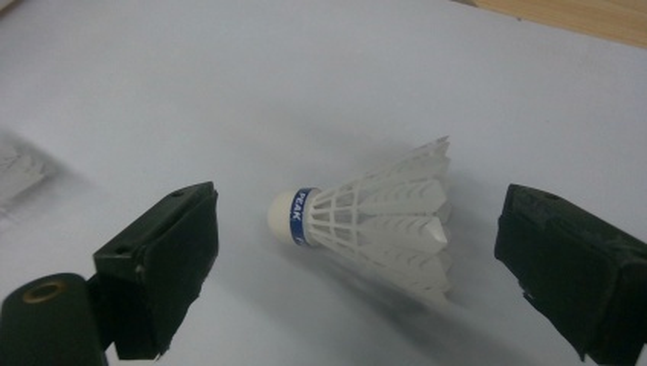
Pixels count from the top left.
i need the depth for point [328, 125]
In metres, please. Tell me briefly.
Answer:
0.189 m.
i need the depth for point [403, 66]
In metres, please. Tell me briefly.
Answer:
0.204 m.
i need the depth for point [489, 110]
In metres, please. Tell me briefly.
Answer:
0.185 m.
